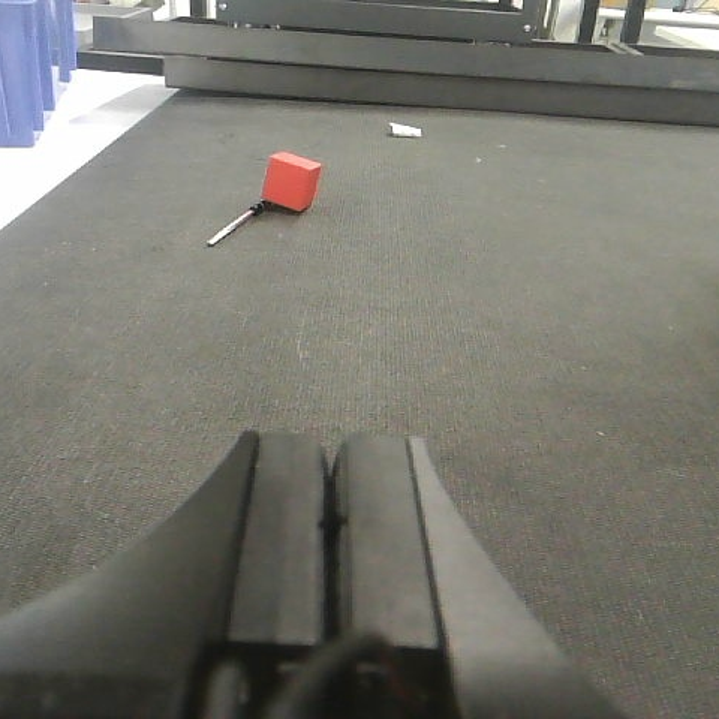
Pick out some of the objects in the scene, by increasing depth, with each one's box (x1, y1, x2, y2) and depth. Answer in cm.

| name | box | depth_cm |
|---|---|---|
| red cube | [262, 151, 322, 211] | 59.0 |
| small white object | [388, 123, 422, 138] | 84.9 |

